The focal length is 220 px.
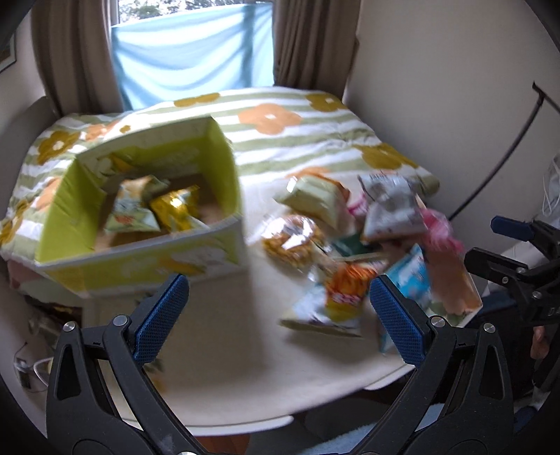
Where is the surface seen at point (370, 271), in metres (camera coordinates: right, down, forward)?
(0.113, 0.070, 0.247)

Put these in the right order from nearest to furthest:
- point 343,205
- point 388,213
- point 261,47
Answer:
point 388,213
point 343,205
point 261,47

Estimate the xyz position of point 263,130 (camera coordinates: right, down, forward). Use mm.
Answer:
(-79, -383, 921)

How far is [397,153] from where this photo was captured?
800 mm

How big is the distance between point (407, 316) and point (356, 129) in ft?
3.489

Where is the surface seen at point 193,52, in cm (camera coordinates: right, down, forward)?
(-54.9, -103.0, 99.2)

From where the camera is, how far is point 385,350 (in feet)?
0.796

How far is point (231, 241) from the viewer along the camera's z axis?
0.240 metres

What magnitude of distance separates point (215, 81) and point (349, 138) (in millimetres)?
960

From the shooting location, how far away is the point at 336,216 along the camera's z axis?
353 millimetres

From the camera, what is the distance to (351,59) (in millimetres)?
1098

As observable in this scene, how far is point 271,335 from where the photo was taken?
0.262 meters

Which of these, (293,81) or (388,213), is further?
(293,81)

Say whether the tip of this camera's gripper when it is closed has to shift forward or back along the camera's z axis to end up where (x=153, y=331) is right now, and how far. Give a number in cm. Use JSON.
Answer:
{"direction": "back", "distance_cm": 6.4}

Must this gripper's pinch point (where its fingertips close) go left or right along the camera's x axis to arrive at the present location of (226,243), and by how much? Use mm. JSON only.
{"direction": "left", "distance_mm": 61}

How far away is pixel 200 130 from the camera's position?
1.215ft

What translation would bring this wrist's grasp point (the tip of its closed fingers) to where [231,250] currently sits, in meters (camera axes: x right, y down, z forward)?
(-0.059, 0.008, 0.126)

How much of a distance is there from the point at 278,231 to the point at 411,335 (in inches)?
11.74

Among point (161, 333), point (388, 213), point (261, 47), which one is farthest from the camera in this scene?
point (261, 47)

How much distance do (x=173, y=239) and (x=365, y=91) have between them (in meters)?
1.360

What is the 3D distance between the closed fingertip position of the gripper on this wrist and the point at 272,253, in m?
0.205

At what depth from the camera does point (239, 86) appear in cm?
127.8

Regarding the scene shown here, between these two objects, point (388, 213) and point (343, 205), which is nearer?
point (388, 213)

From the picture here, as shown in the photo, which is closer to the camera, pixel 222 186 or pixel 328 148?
pixel 222 186

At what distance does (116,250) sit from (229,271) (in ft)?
0.550

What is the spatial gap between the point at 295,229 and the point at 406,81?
99.0 cm

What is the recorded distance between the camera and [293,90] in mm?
1216
